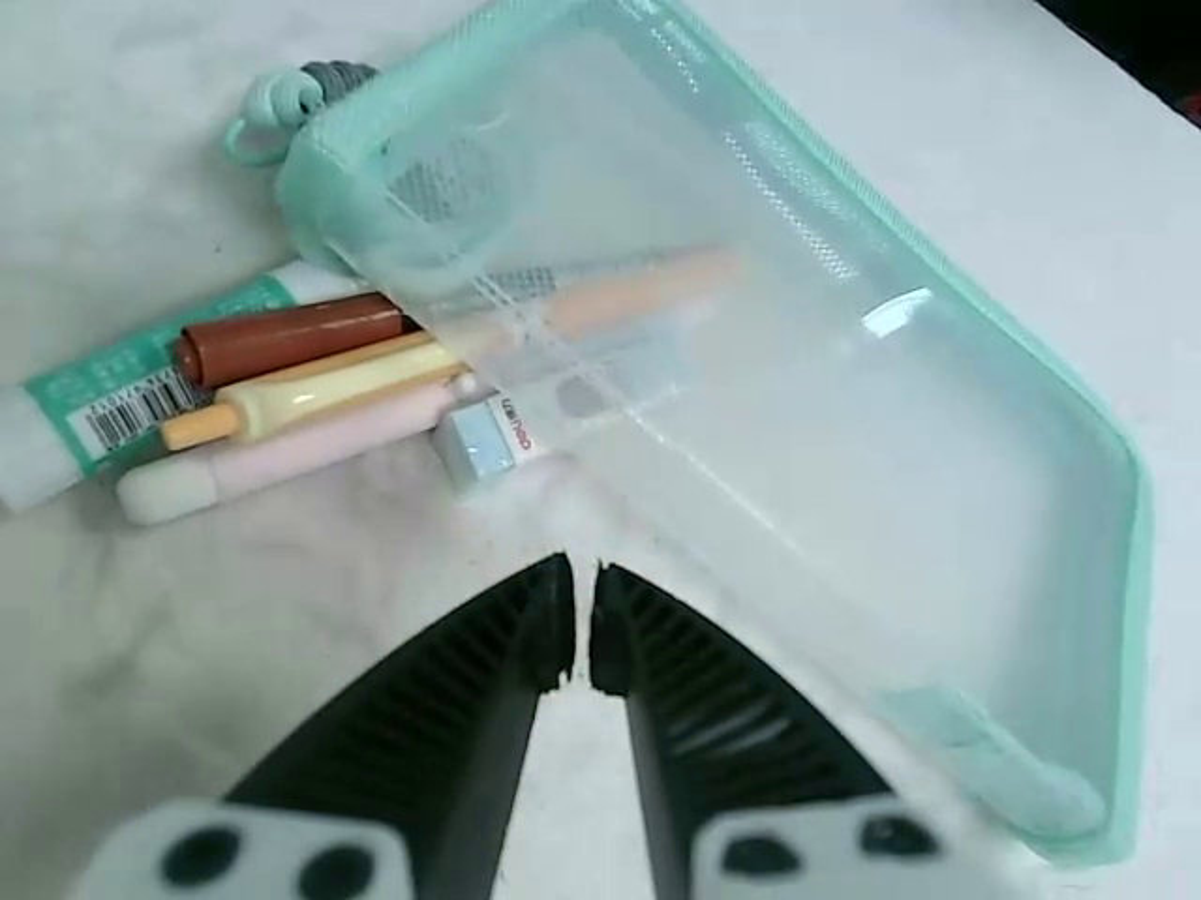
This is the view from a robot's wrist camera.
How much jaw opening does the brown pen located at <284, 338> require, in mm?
11 mm

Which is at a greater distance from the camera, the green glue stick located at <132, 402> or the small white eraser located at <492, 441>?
The small white eraser

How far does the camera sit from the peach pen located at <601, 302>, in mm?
213 mm

